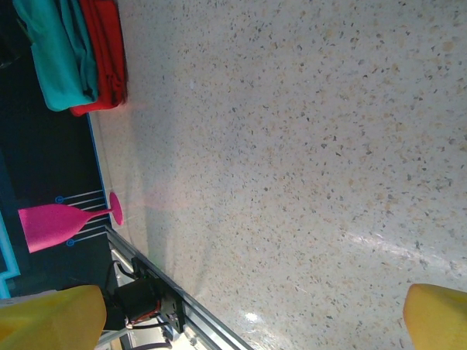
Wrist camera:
<question>20 cm forward along the gripper axis — would that still leave it short of the teal cloth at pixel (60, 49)?</question>
<answer>yes</answer>
<question>Which way should you move, and how far in each direction, so you point directly at the teal cloth in cm?</question>
<answer>25 cm to the left, 6 cm up</answer>
